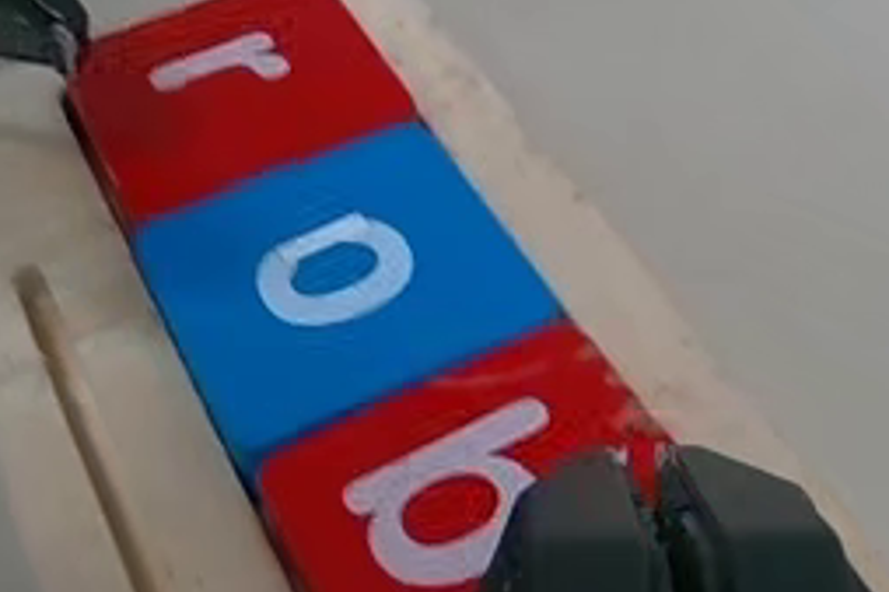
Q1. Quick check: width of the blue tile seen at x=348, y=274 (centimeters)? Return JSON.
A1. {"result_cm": 3.1}

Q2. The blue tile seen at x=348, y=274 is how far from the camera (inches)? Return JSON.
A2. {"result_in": 4.9}

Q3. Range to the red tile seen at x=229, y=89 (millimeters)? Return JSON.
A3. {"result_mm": 143}

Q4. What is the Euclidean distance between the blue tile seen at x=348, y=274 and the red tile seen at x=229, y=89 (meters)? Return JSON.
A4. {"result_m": 0.031}

